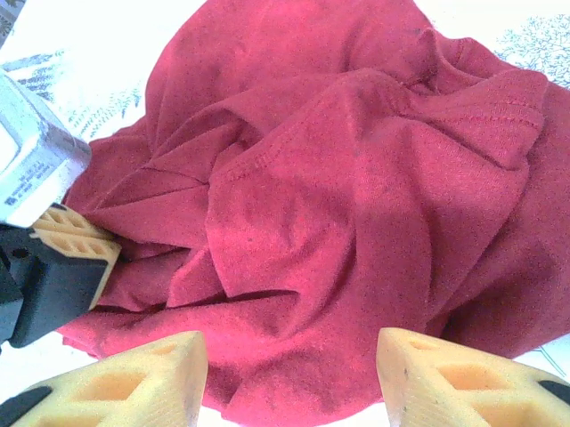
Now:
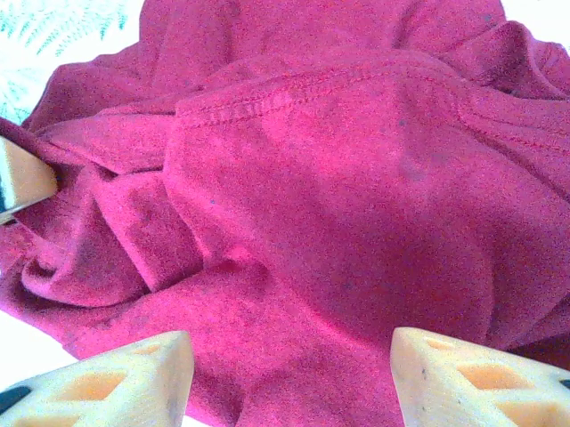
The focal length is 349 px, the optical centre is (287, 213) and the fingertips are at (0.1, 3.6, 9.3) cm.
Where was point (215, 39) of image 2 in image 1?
[203, 98]
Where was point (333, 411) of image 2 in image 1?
[313, 391]
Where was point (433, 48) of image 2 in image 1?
[374, 64]
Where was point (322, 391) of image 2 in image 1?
[306, 375]
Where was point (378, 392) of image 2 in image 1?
[354, 372]
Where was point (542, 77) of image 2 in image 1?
[457, 70]
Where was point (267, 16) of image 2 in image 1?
[241, 71]
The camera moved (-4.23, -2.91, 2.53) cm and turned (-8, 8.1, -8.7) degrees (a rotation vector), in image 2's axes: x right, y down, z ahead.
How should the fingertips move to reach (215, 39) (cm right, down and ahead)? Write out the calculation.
In image 1: (203, 98)
Lens distortion: small
Without the rotation = (203, 98) rotated by (8, -8.1, 8.7) degrees = (166, 18)
Shift in x = 166 - 215 = -49 px
Pixels from centre = 166 - 287 = -121 px
Depth = (focal length · move right - pixels from centre · move ahead) / shift = (349 · (-4.23) - (-121) · 2.53) / (-49) = (-1476.27 - (-306.13)) / (-49) = -1170.14 / (-49) = 23.9 cm
Right of the camera = (x - centre x) · depth / focal length = (215 - 287) · 23.9 / 349 = -4.9 cm
Down from the camera = (y - centre y) · depth / focal length = (39 - 213) · 23.9 / 349 = -11.9 cm
From the fingertips = (right, down, depth) - fingertips = (-4.9, -11.9, 23.9) - (0.1, 3.6, 9.3) = (-5.0, -15.5, 14.6) cm
Between the fingers? no
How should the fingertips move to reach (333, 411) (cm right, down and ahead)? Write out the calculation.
In image 1: (313, 391)
Lens distortion: small
Without the rotation = (313, 391) rotated by (8, -8.1, 8.7) degrees = (241, 332)
Shift in x = 241 - 333 = -92 px
Pixels from centre = 241 - 287 = -46 px
Depth = (focal length · move right - pixels from centre · move ahead) / shift = (349 · (-4.23) - (-46) · 2.53) / (-92) = (-1476.27 - (-116.38)) / (-92) = -1359.89 / (-92) = 14.8 cm
Right of the camera = (x - centre x) · depth / focal length = (333 - 287) · 14.8 / 349 = 2.0 cm
Down from the camera = (y - centre y) · depth / focal length = (411 - 213) · 14.8 / 349 = 8.4 cm
From the fingertips = (right, down, depth) - fingertips = (2.0, 8.4, 14.8) - (0.1, 3.6, 9.3) = (1.9, 4.8, 5.5) cm
Between the fingers? no
